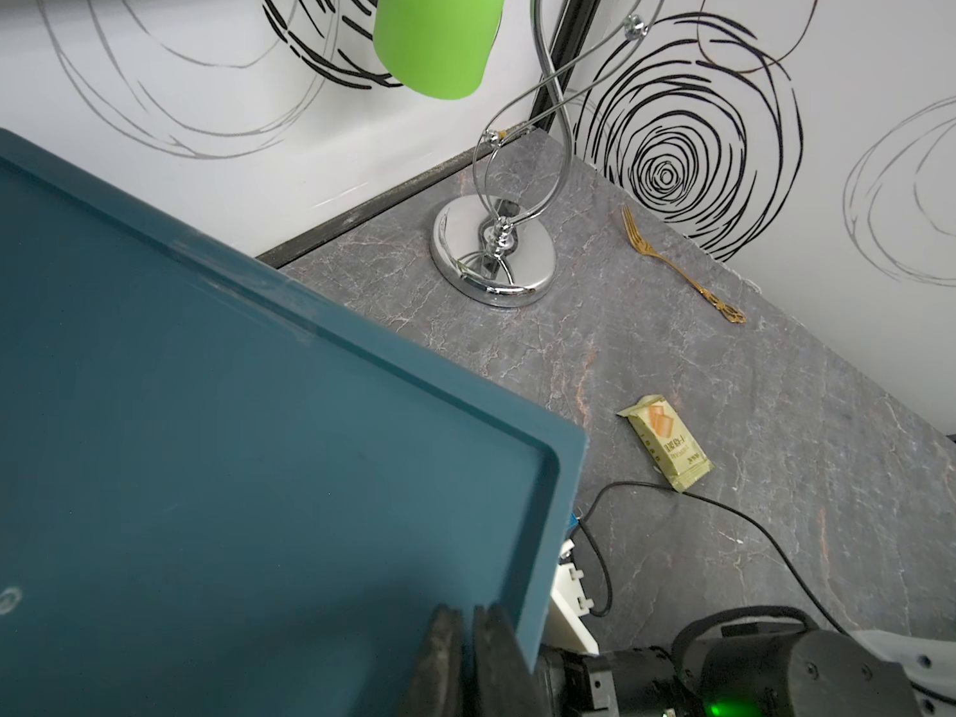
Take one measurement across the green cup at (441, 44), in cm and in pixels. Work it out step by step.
Physical size: about 8.2 cm
Edges: (373, 44), (493, 44)
Size in the image = 493 - 373 = 120 px
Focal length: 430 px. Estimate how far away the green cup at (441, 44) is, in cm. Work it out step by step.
Distance = focal length * physical size / size in the image = 430 * 8.2 / 120 = 29.4 cm
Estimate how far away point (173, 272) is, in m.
0.132
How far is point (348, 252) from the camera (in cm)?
43.9
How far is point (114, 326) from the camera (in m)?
0.121
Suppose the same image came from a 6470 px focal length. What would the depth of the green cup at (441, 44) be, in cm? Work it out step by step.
Distance = focal length * physical size / size in the image = 6470 * 8.2 / 120 = 442.1 cm
